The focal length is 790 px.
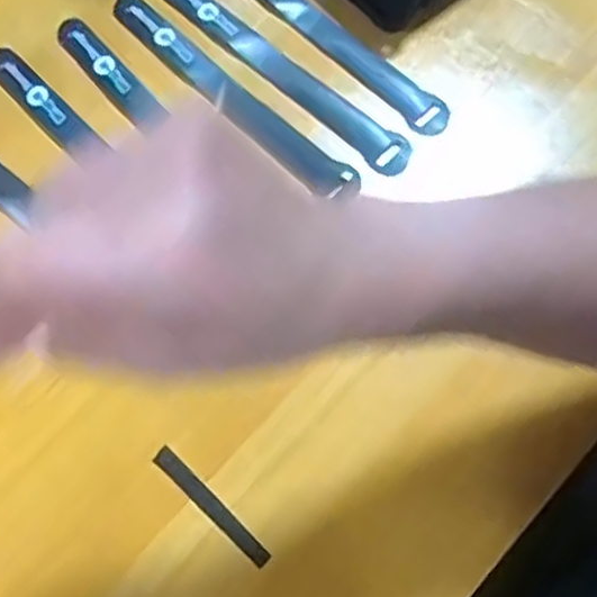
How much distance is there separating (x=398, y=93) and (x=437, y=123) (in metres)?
0.032

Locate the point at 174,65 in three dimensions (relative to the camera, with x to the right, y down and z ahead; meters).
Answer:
(-0.077, -0.145, 0.481)

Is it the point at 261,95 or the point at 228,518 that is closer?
the point at 228,518

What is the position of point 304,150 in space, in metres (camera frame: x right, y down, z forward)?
(0.003, -0.085, 0.452)

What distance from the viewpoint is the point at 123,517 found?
37.5cm

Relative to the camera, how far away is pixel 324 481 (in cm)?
38.9

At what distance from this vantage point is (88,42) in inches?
19.04

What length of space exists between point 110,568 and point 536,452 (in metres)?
0.205

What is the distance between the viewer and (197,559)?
37.8cm

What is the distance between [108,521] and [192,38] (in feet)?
0.959

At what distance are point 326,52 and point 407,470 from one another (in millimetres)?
258

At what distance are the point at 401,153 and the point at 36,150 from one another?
213mm

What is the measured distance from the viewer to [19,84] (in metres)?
0.472

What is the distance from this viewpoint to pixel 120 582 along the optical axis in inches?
14.48

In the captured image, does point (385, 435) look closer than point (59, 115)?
Yes

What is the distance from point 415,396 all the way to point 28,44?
0.329 metres

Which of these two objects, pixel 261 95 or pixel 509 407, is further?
pixel 261 95

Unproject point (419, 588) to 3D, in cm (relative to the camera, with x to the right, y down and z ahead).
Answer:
(5.6, 13.6, 37.8)

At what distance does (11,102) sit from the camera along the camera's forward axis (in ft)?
1.534

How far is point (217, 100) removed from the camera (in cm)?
47.0

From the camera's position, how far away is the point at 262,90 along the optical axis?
0.471 metres
